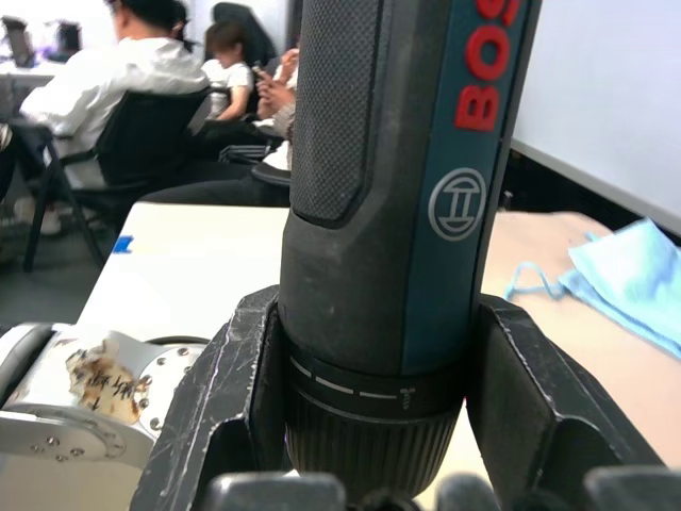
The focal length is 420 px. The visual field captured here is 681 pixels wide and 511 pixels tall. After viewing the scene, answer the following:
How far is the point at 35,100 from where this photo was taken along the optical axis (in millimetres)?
1183

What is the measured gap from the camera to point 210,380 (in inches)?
2.48

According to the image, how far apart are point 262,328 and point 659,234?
681mm

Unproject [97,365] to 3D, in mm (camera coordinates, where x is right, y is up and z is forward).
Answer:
(-111, -49, 185)

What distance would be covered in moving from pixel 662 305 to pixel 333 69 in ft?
1.956

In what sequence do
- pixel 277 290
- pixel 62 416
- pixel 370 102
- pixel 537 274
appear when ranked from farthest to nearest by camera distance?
pixel 537 274 → pixel 62 416 → pixel 277 290 → pixel 370 102

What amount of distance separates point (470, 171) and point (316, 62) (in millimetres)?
28

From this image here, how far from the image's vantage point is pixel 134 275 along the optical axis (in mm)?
447

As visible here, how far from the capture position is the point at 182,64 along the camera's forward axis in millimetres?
1338

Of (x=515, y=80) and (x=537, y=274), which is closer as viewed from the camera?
(x=515, y=80)

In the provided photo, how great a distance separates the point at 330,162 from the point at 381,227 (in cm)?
1.3

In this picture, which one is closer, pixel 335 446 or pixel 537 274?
pixel 335 446

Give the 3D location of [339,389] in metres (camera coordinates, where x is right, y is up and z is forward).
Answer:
(-0.001, -0.023, 0.072)

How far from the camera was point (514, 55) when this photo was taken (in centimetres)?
6.1

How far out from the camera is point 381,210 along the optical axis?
0.062m

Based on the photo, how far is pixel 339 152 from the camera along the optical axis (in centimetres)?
6.2

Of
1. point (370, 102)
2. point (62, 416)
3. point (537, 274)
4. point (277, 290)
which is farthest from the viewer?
point (537, 274)

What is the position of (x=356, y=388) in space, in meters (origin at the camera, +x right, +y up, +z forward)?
(0.002, -0.023, 0.072)

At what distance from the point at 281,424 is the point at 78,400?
5.52 inches

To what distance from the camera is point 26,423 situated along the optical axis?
165 mm

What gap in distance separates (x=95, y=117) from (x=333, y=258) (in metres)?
1.422

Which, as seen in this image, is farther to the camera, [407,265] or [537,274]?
[537,274]

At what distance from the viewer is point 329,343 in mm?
70
